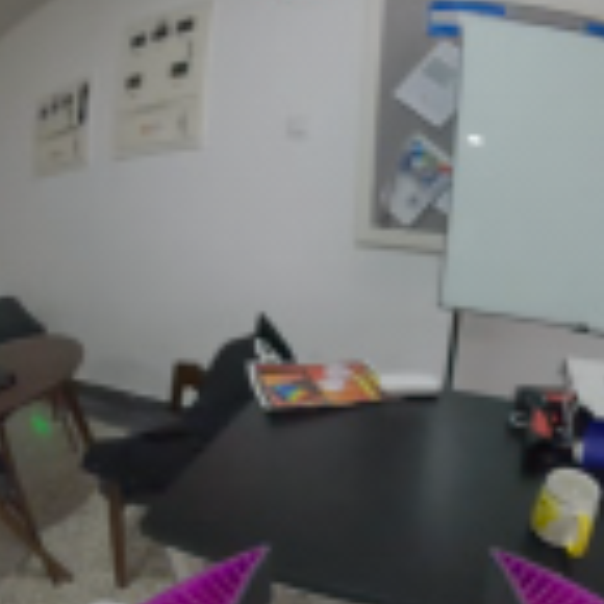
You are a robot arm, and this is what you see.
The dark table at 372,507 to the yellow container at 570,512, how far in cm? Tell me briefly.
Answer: Looks like 29.0 centimetres.
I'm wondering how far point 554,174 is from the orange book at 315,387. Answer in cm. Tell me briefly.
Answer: About 84.9 centimetres, straight-line.
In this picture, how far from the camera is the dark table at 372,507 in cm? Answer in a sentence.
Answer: The camera is 61.8 centimetres from the dark table at 372,507.
